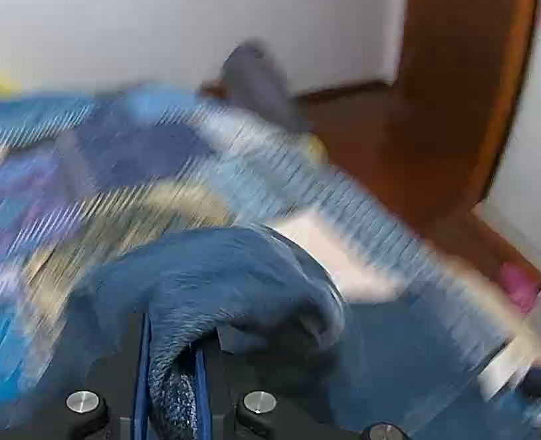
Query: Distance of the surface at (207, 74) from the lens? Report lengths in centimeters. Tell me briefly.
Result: Depth: 164 cm.
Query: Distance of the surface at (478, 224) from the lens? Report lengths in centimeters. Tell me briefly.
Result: Depth: 133 cm.
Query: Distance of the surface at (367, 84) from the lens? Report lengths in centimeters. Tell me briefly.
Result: Depth: 227 cm.
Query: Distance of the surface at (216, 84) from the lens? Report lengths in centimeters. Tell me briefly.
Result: Depth: 169 cm.
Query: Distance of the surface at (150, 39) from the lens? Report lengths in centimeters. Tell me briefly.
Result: Depth: 140 cm.
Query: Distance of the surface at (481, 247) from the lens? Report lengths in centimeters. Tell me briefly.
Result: Depth: 131 cm.
